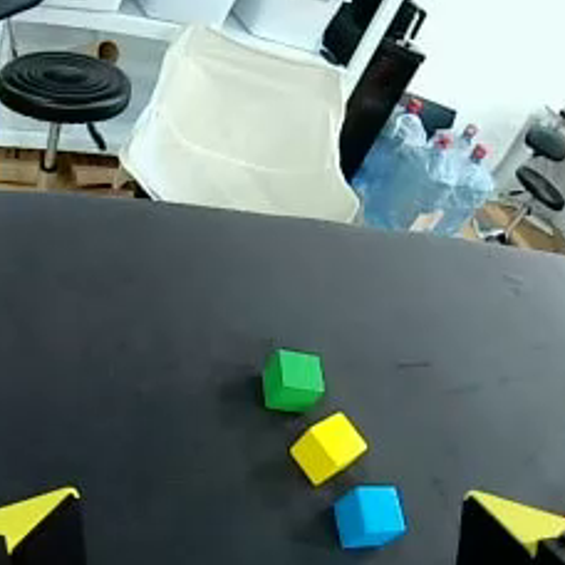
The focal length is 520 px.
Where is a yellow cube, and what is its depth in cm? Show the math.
Pixel: (330, 444)
Opposite edges: (300, 467), (354, 429)
Size in pixels = sqrt((354 - 300)**2 + (467 - 429)**2) = 66 px
Real size ~ 4.3 cm
Depth = focal length * real size / size in pixels = 520 * 4.3 / 66 = 33.9 cm
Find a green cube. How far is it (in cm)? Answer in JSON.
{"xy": [291, 382], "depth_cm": 33.4}
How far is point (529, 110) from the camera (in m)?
2.604
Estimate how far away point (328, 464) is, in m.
0.311
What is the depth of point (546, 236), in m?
3.109
